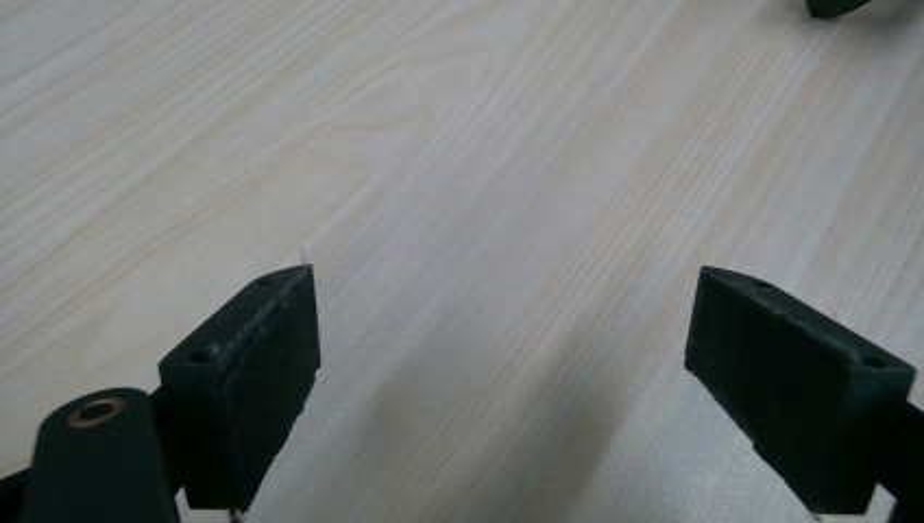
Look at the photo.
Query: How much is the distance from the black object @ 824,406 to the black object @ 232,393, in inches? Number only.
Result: 3.9
